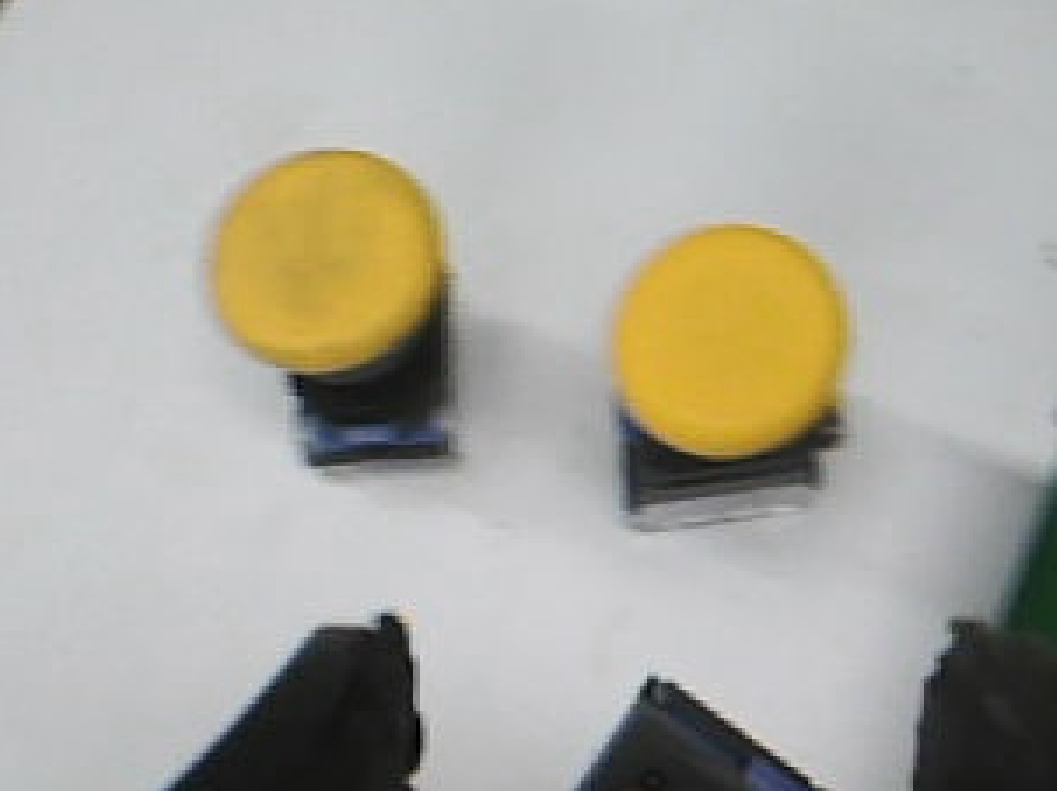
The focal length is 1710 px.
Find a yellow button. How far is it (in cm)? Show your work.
Location: (733, 316)
Endpoints: (614, 341), (845, 341)
Size in pixels = 845 - 614 = 231 px
Real size ≈ 3.6 cm
Depth = focal length × real size / size in pixels = 1710 × 3.6 / 231 = 26.6 cm
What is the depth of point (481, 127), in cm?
36.1
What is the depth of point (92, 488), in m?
0.336
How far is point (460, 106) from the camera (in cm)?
36.2
